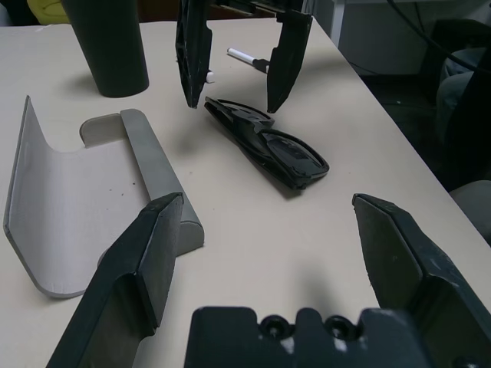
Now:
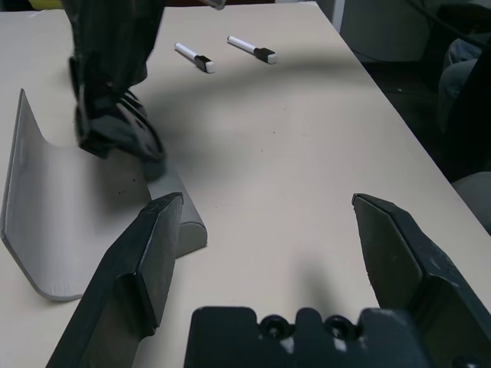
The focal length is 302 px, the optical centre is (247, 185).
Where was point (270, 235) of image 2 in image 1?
[266, 236]
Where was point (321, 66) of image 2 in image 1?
[318, 76]
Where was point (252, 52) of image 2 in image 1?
[250, 63]
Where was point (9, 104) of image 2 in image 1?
[14, 112]
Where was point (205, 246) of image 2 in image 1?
[202, 246]
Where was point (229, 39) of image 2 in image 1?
[229, 51]
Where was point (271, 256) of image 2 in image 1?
[268, 255]
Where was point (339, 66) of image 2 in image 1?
[336, 76]
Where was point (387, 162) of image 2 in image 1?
[381, 166]
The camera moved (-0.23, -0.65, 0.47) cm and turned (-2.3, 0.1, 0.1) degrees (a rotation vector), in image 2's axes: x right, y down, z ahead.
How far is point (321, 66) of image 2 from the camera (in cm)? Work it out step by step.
Match in image 1: (318, 76)
Lens distortion: small
With the camera's turn undone = (318, 76) rotated by (2.3, -0.1, -0.1) degrees = (318, 62)
Parallax in y = 62 - 66 = -4 px, too small to triangulate
Depth ≈ 36.5 cm
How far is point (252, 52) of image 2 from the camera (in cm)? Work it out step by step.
Match in image 1: (250, 63)
Lens distortion: small
With the camera's turn undone = (250, 63) rotated by (2.3, -0.1, -0.1) degrees = (249, 49)
Parallax in x = 249 - 252 = -3 px, too small to triangulate
Depth ≈ 40.5 cm
